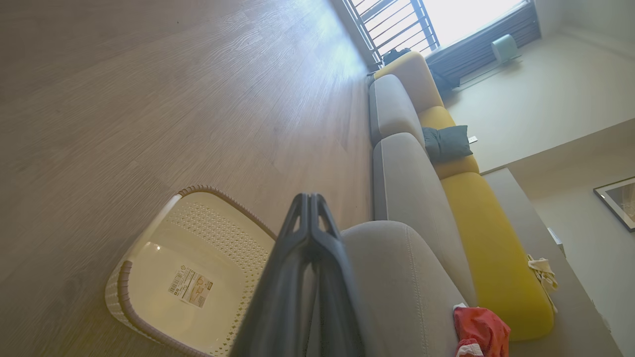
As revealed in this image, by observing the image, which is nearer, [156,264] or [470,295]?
[156,264]

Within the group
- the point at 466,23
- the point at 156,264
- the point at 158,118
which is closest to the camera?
the point at 156,264

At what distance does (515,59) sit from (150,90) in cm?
381.0

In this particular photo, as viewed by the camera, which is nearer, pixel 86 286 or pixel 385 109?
pixel 86 286

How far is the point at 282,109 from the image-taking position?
40.98 inches

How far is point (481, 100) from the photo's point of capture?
2.744 metres

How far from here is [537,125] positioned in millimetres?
2111

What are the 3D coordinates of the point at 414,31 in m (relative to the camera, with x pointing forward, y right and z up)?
(3.139, 1.290, 1.837)

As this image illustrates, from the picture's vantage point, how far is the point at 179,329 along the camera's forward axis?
1.394ft

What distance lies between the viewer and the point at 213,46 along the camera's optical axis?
824 millimetres

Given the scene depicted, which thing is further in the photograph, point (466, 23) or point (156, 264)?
point (466, 23)

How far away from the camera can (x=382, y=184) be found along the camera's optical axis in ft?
4.877

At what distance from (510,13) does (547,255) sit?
2.853 m

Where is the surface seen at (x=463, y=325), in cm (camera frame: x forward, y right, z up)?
(55.6, 34.6, -36.1)

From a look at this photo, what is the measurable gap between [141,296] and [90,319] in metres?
0.070

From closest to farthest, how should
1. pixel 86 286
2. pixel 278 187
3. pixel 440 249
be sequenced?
pixel 86 286, pixel 278 187, pixel 440 249

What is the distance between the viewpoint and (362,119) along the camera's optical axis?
6.635ft

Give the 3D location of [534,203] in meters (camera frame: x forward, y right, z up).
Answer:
(1.965, 1.822, -0.263)

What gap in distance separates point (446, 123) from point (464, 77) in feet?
4.535

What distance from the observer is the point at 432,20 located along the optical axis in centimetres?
300.7

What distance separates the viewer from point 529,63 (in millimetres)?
2679

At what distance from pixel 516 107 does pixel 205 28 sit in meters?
2.858

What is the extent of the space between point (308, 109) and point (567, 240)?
6.773 feet
